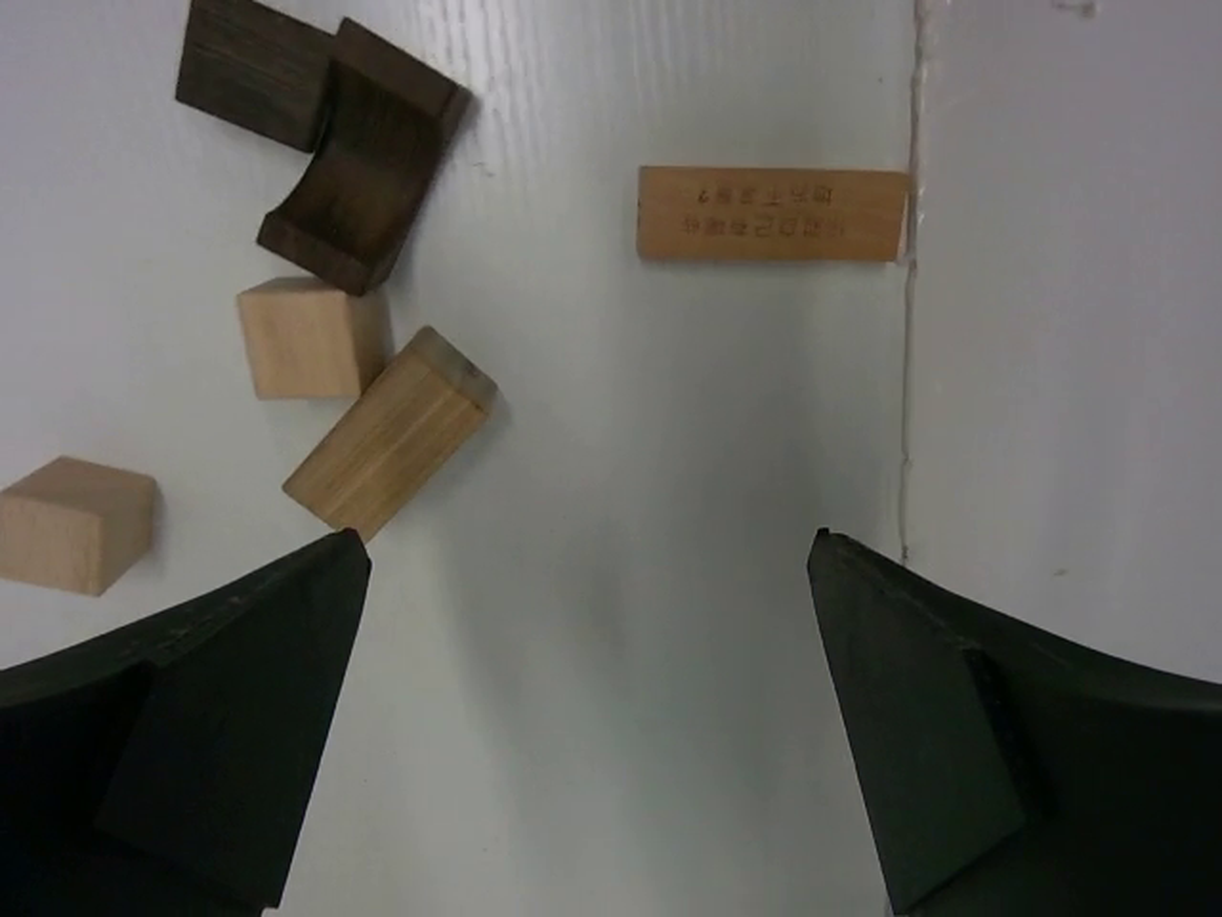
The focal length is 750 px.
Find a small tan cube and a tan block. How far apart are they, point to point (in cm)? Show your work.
Small tan cube: at (79, 516), depth ≈ 21.3 cm
Tan block: at (430, 400), depth ≈ 20.4 cm
Difference in the image plane ≈ 10.9 cm
Depth difference = 21.3 − 20.4 = 0.9 cm
Straight-line distance = √(difference in the image plane² + depth difference²) = √(10.9² + 0.9²) = 10.9 cm
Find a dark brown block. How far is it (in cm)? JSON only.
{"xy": [252, 67], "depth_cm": 18.0}
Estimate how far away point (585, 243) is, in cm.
21.9
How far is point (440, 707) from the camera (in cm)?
28.2
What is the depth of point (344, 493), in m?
0.214
